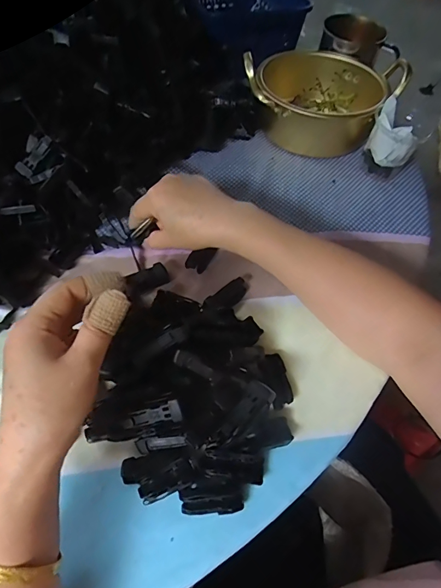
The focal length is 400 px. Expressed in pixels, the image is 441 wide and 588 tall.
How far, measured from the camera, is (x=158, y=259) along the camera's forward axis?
428 mm

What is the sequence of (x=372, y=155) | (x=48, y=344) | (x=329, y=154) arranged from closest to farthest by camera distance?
(x=48, y=344) < (x=372, y=155) < (x=329, y=154)

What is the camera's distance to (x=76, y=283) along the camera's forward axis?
0.846 ft

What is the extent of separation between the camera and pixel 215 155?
1.786 feet

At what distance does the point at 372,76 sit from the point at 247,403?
0.507 metres

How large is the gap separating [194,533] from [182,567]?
2.2 cm

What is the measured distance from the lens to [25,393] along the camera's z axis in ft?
0.715

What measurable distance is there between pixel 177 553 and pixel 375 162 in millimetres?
488

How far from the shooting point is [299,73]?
0.575m

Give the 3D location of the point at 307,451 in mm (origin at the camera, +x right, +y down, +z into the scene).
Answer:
(72, 130, 328)

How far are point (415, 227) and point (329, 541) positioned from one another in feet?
1.444

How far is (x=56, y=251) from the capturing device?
0.418 m

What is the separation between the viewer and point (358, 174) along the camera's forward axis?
1.761ft

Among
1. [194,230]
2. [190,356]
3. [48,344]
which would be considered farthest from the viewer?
[194,230]

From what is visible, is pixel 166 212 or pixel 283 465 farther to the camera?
pixel 166 212

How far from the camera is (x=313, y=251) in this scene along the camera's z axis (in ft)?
1.131

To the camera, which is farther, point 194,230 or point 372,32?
point 372,32

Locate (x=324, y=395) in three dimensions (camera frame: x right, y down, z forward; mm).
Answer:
(93, 91, 356)

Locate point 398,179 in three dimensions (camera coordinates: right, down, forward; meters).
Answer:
(0.238, -0.153, 0.532)

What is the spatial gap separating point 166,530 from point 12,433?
5.70 inches

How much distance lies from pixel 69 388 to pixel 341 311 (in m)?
0.232

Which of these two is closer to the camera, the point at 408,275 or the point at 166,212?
the point at 166,212

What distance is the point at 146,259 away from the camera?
1.408ft
